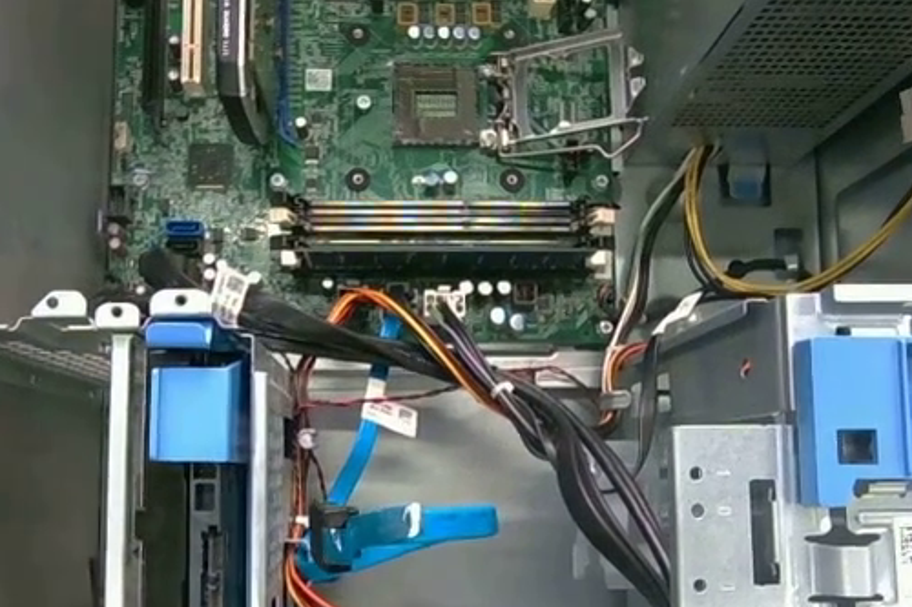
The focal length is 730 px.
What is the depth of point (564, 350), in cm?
35.6
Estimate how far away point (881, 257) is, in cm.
30.0
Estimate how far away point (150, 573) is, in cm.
20.1
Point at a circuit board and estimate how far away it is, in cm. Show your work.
Pixel: (380, 104)
Opposite edges: (114, 156), (604, 156)
Span in pixels = 604 - 114 = 490 px
True span ≈ 23.8 cm
Depth = focal length · true span / span in pixels = 730 · 23.8 / 490 = 35.5 cm
